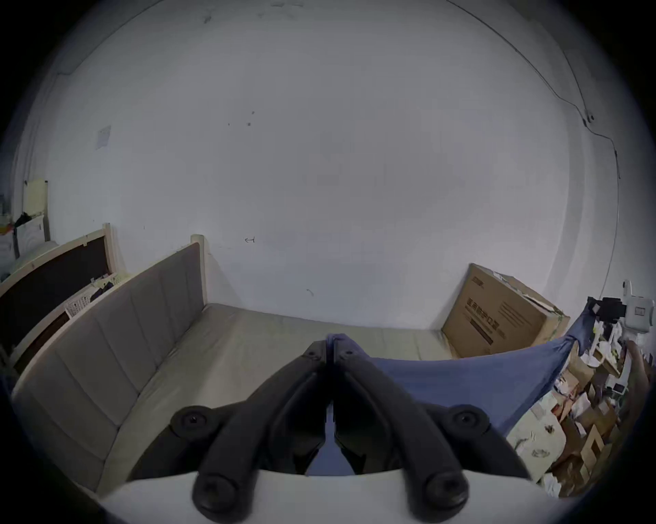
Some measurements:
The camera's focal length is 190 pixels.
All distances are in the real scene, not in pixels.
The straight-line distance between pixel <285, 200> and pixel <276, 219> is 0.10m.
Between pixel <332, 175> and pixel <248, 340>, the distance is 0.83m.
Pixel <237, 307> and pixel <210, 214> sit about 0.52m from each other.
